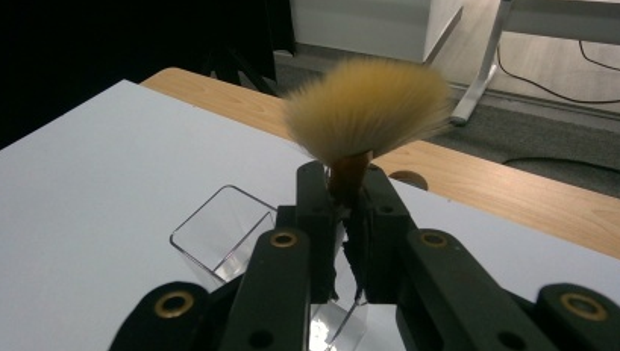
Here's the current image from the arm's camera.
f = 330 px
[INFO] depth to point [573, 245]: 30.0 cm.
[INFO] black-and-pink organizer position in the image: Not found.
[INFO] point [599, 168] camera depth: 119.7 cm.
